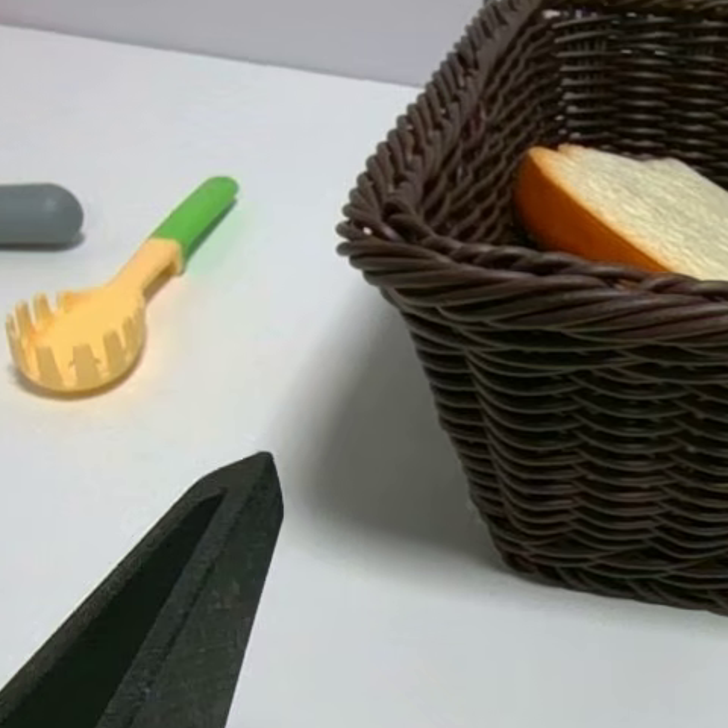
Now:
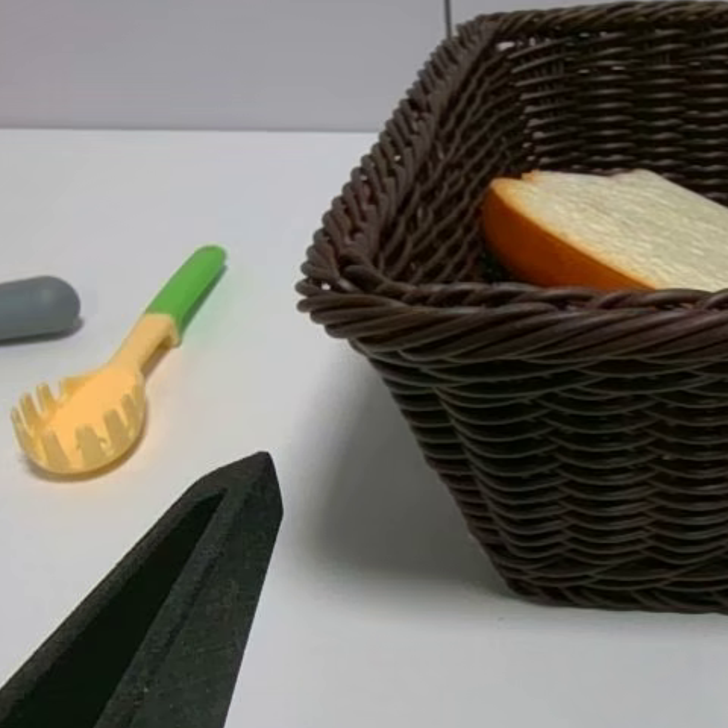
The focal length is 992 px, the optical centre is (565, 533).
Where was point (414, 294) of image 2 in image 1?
[461, 252]
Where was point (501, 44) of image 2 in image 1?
[547, 12]
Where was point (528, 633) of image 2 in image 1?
[520, 609]
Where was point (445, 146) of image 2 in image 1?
[487, 107]
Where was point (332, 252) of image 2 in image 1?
[376, 198]
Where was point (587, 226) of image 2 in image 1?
[620, 207]
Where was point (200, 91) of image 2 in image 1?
[223, 17]
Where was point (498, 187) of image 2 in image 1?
[535, 155]
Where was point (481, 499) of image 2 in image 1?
[492, 469]
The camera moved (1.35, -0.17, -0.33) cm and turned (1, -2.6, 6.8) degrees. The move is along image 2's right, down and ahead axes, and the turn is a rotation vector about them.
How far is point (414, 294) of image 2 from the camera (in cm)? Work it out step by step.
Same point in image 1: (461, 252)
Lens distortion: small
Corrected for the turn = (461, 252) rotated by (-1, 2.6, -6.8) degrees = (475, 283)
Parallax in x = 475 - 414 = 61 px
Pixels from centre = 475 - 565 = -90 px
Depth = (focal length * move right - pixels from centre * move ahead) / parallax = (992 * 1.35 - (-90) * (-0.33)) / 61 = (1339.2 - 29.7) / 61 = 1309.5 / 61 = 21.5 cm
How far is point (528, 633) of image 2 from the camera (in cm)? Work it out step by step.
Same point in image 1: (520, 609)
Lens distortion: small
Corrected for the turn = (520, 609) rotated by (-1, 2.6, -6.8) degrees = (575, 628)
Parallax in x = 575 - 528 = 47 px
Pixels from centre = 575 - 565 = 10 px
Depth = (focal length * move right - pixels from centre * move ahead) / parallax = (992 * 1.35 - 10 * (-0.33)) / 47 = (1339.2 - (-3.3)) / 47 = 1342.5 / 47 = 28.6 cm
